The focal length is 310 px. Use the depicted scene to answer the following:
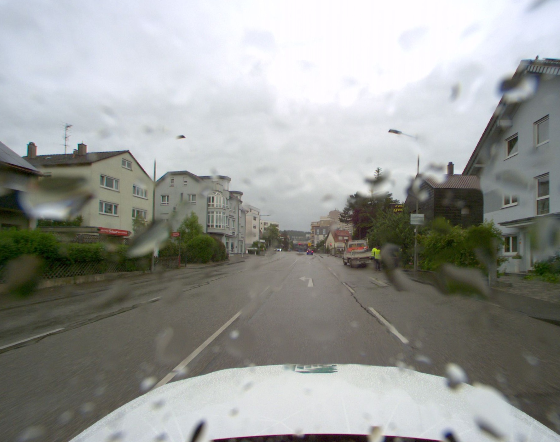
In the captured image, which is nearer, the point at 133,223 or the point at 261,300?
the point at 261,300

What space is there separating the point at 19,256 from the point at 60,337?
759 centimetres

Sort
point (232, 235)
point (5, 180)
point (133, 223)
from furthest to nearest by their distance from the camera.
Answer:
point (232, 235) → point (133, 223) → point (5, 180)

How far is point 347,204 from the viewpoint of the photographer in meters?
59.7

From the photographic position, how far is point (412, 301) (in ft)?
27.5

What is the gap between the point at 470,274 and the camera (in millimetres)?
12446

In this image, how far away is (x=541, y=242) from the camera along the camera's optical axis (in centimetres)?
1432

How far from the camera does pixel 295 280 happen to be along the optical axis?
14.6 m

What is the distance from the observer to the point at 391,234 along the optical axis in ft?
76.7

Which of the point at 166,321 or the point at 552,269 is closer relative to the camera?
the point at 166,321

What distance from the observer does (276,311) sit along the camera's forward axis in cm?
743

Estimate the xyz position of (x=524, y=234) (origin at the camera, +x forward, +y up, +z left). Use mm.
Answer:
(15539, -729, -13390)

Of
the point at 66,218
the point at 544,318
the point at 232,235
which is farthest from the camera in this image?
the point at 232,235

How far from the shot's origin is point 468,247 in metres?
11.9

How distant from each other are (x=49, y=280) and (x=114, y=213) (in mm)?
24109

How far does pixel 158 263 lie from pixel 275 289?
41.4 ft

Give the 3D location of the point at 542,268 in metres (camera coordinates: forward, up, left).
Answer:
(12.51, -2.08, -11.75)

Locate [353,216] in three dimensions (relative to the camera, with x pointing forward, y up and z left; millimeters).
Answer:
(48350, 672, -11885)

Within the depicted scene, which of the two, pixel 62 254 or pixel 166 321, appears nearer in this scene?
pixel 166 321

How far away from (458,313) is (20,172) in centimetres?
2751

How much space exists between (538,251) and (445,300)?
10800mm

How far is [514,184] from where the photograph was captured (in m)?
16.8

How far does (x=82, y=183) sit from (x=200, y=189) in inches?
650
